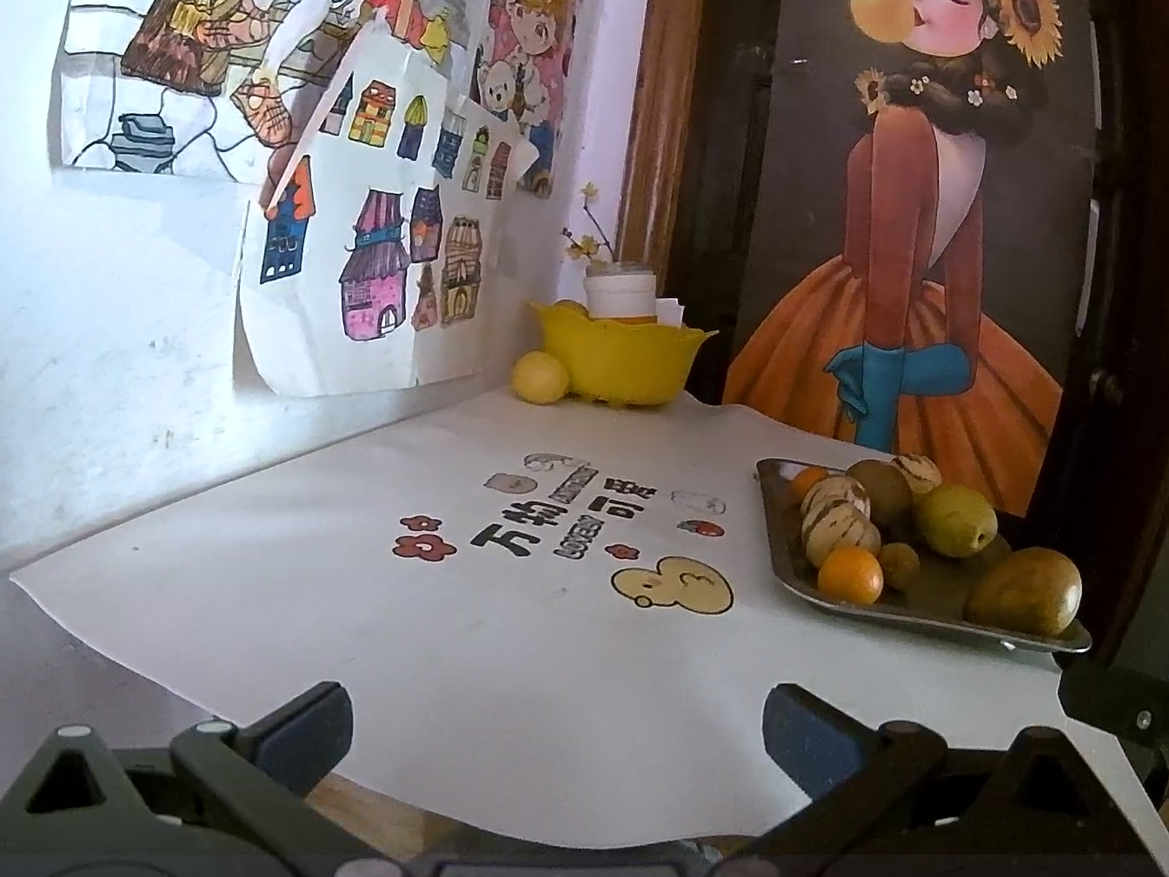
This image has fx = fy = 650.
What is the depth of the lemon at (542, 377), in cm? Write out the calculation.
Real span ~ 6.1 cm
Edges: (510, 377), (568, 377)
Apparent span = 568 - 510 = 58 px
Depth = focal length * real span / apparent span = 650 * 6.1 / 58 = 68.4 cm
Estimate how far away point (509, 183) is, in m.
0.595
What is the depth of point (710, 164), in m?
0.911
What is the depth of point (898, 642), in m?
0.290
